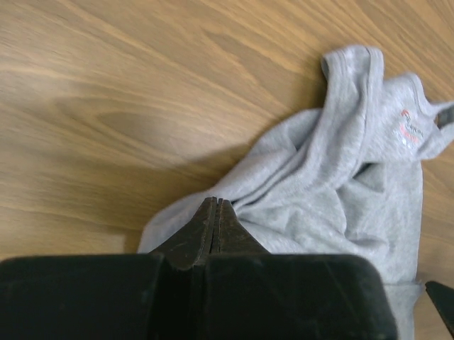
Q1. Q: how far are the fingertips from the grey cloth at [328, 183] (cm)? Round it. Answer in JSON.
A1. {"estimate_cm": 11}

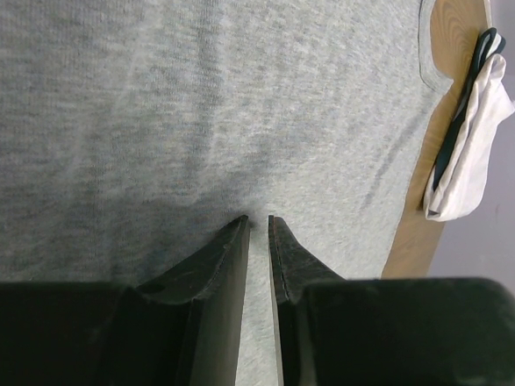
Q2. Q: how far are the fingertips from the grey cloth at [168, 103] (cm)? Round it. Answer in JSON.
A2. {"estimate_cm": 7}

